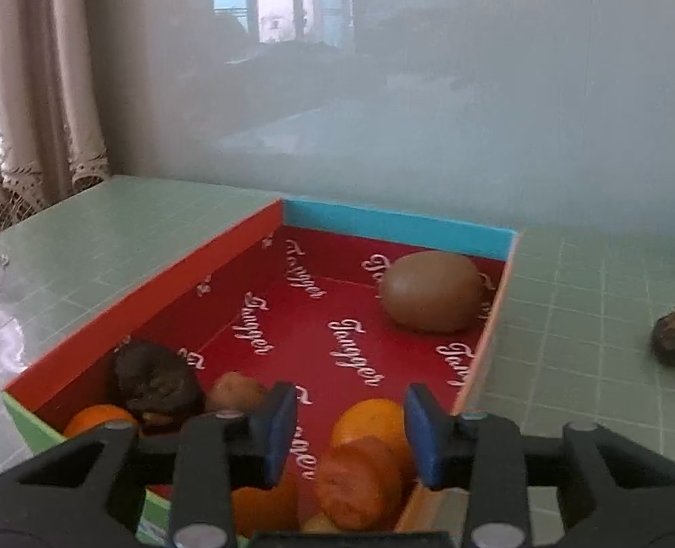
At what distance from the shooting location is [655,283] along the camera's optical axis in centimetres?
34.0

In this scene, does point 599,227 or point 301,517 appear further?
point 599,227

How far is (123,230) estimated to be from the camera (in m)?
0.477

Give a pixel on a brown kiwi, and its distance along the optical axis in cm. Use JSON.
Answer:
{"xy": [431, 290], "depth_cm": 28.4}

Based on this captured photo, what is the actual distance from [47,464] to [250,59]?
554 millimetres

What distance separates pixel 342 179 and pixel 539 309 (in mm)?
296

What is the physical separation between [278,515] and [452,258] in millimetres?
183

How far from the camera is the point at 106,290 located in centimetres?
36.8

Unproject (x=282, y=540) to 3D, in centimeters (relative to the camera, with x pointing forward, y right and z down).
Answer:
(5.7, -0.7, 3.3)

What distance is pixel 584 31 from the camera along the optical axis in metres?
0.372

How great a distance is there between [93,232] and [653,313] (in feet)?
1.670

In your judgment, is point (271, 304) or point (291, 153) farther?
point (291, 153)

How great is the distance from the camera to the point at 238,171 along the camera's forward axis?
620 millimetres

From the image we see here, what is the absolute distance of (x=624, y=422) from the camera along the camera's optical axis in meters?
0.221

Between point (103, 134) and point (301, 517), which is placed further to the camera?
point (103, 134)

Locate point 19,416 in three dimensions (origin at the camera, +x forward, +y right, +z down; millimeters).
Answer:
(166, -126, 56)

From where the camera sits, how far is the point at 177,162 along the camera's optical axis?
2.174ft

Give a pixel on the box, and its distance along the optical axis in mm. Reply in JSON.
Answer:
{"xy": [146, 303], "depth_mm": 253}

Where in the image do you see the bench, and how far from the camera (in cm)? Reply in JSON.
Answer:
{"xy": [600, 357], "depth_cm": 27.0}

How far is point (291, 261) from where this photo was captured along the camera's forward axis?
0.376 metres
